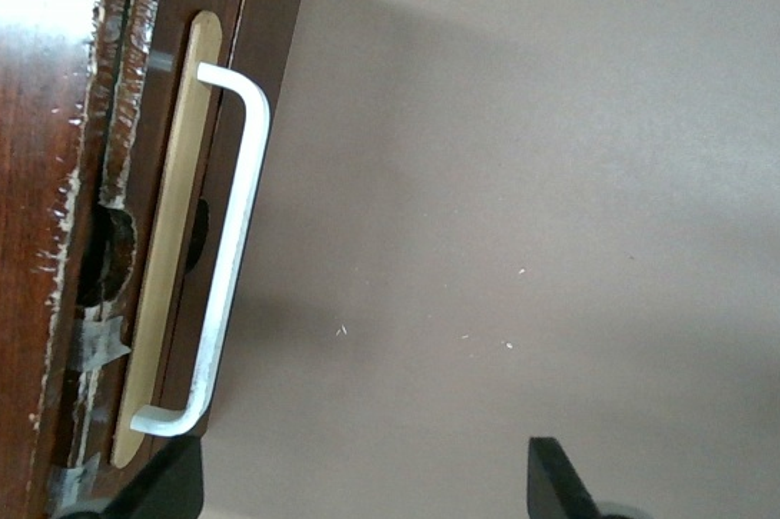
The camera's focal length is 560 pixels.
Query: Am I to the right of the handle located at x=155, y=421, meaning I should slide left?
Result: Yes
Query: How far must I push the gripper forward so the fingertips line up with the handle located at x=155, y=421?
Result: 84 millimetres
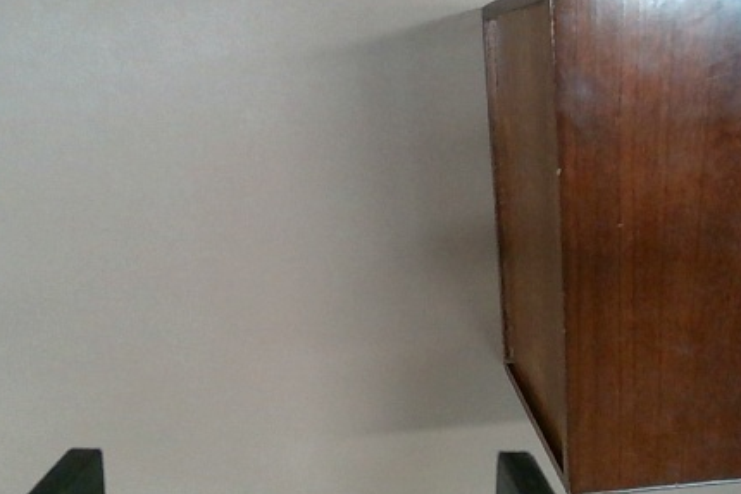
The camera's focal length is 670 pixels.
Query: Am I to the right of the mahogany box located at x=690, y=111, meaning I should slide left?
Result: No
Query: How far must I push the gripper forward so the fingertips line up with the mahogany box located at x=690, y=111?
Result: 246 millimetres
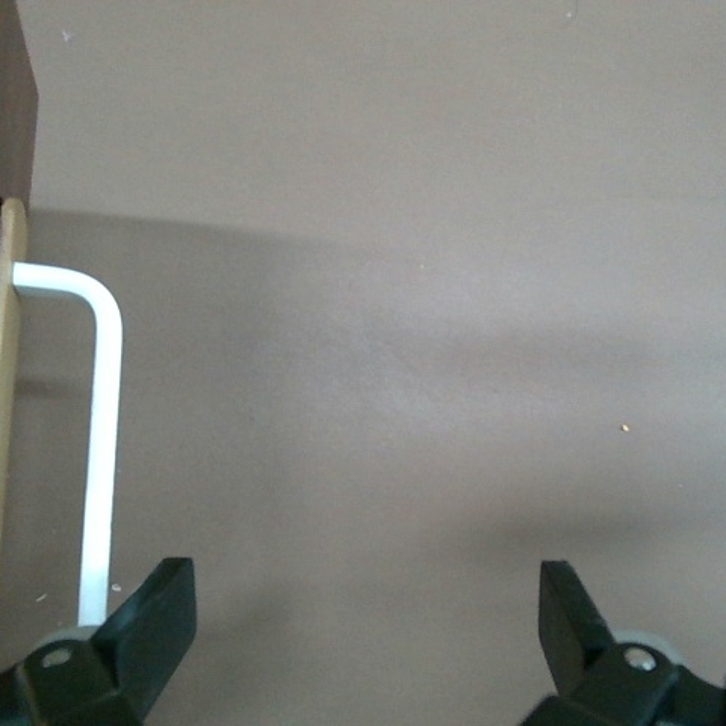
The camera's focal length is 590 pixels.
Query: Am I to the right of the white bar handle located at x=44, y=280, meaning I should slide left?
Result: Yes
